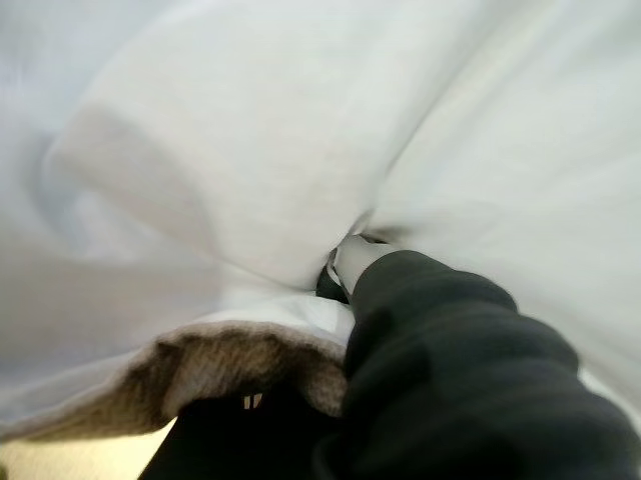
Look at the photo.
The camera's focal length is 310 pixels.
the depth at pixel column 55, row 453, in centimetres?

Approximately 37.7 cm.

